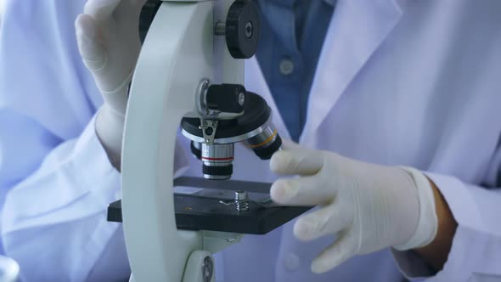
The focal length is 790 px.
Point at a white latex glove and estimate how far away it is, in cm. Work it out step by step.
Pixel: (355, 203)
Edges: (275, 183), (436, 227)
Size in the image = √((436 − 275)² + (227 − 183)²) = 167 px
Real size ≈ 15.1 cm
Depth = focal length × real size / size in the image = 790 × 15.1 / 167 = 71.4 cm
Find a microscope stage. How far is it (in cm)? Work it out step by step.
Pixel: (223, 206)
Edges: (111, 203), (310, 208)
Size in the image = √((310 − 111)² + (208 − 203)²) = 199 px
Real size ≈ 16.4 cm
Depth = focal length × real size / size in the image = 790 × 16.4 / 199 = 65.1 cm
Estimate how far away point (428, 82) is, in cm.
85.6
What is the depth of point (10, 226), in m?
0.854
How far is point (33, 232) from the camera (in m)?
0.853
